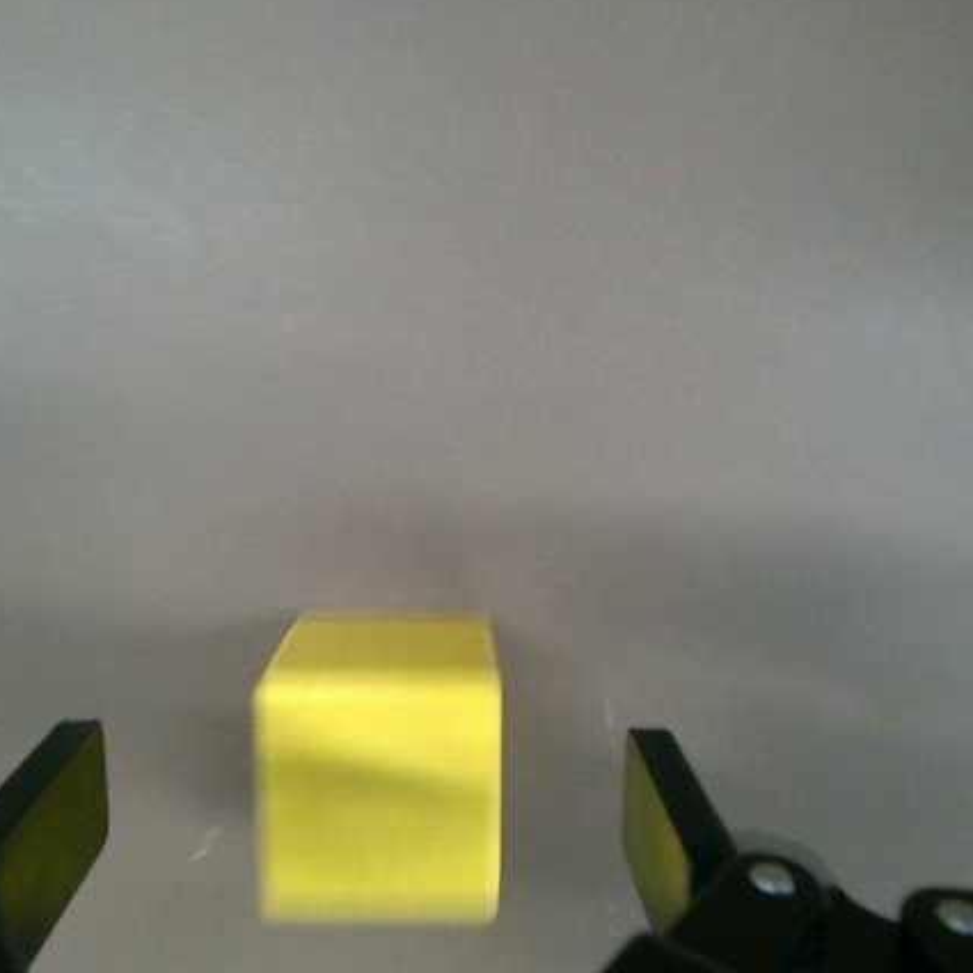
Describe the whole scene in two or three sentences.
A yellow block with slightly rounded edges sits on a plain grey surface with soft shadows and a few light scratches. The black fingers of a gripper reach in from the lower left and lower right, one on each side of the block. The rest of the surface is empty.

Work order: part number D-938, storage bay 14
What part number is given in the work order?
The part number given is D-938.

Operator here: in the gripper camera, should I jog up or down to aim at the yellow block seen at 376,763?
Should be down.

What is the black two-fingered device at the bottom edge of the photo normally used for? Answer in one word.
Gripping

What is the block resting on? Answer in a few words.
A plain grey surface

